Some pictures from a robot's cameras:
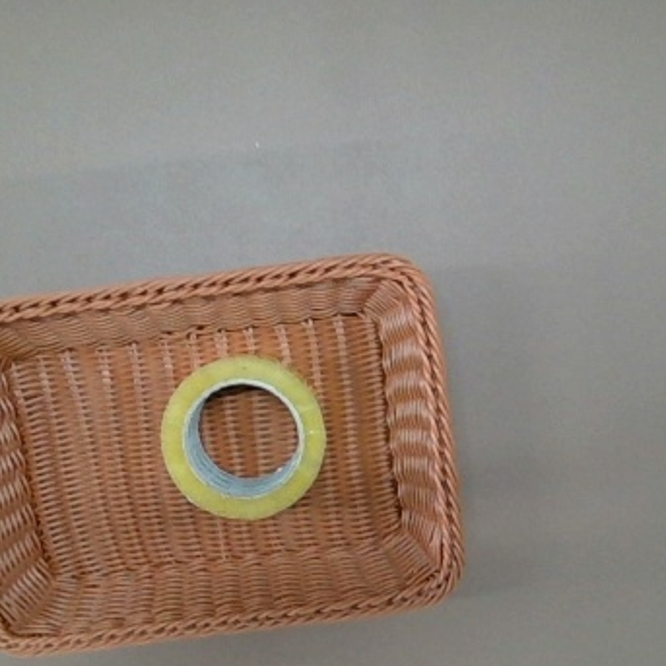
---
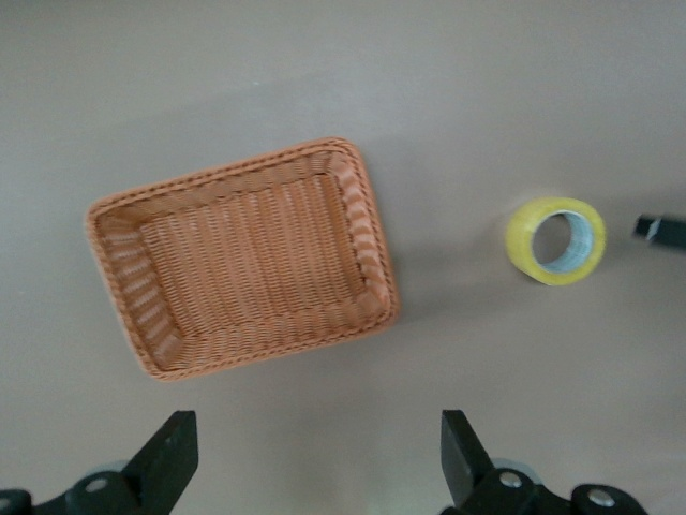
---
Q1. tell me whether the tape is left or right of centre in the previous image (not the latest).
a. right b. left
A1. b

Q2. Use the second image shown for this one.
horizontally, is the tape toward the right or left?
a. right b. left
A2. a

